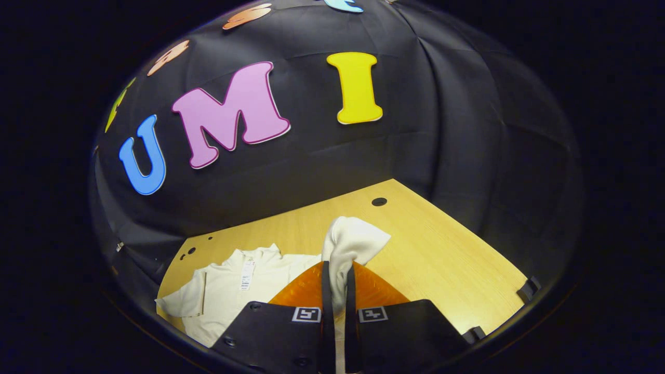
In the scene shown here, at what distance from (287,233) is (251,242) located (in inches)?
5.22

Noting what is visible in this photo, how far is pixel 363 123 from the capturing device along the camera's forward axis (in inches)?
20.77

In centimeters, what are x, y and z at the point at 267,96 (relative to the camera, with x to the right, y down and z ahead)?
(-19.7, -32.0, 39.3)

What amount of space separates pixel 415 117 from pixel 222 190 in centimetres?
80.7

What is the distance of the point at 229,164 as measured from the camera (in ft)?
1.55

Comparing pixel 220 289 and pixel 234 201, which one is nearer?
pixel 220 289

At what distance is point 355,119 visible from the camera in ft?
1.68

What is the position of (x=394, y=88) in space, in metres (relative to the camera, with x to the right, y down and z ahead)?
(0.225, -0.434, 0.478)

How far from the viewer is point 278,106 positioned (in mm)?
423

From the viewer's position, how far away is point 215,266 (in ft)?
1.20

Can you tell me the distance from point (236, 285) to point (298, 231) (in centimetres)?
26.5

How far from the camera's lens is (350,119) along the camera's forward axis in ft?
1.67

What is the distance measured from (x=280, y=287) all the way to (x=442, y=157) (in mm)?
767

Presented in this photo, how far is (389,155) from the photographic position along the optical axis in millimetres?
617

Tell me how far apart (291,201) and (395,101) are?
58.4 centimetres

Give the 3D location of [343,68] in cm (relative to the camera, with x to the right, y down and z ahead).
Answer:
(3.3, -45.1, 40.3)

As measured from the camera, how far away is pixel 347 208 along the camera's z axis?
0.55 meters

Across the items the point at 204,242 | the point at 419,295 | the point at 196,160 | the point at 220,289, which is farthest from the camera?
the point at 204,242

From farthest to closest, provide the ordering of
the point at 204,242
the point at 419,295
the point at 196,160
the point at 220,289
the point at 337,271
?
the point at 204,242 → the point at 196,160 → the point at 220,289 → the point at 419,295 → the point at 337,271

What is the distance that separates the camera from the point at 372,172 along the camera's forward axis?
63.7 centimetres

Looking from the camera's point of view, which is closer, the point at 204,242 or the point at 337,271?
the point at 337,271

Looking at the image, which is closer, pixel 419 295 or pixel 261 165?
pixel 419 295

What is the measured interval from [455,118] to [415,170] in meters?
0.33
